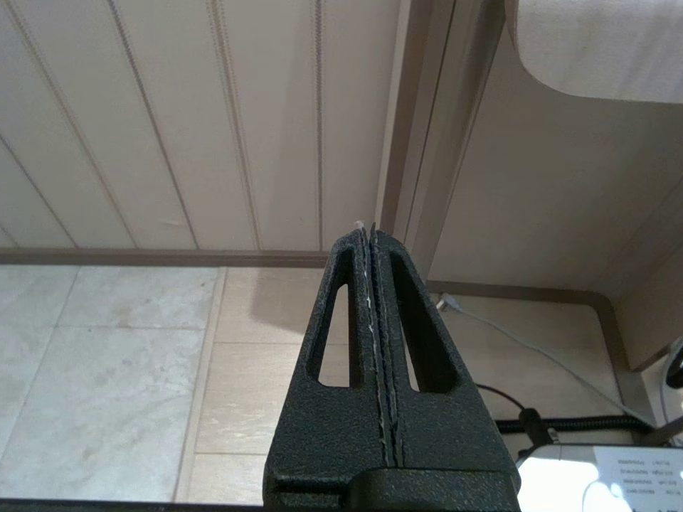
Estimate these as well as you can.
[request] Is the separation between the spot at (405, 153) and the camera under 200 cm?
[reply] Yes
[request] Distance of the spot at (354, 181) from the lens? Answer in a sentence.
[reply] The spot at (354, 181) is at a depth of 75.7 cm.
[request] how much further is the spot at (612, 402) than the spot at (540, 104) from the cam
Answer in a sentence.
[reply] The depth of the spot at (612, 402) exceeds that of the spot at (540, 104) by 19.9 cm.
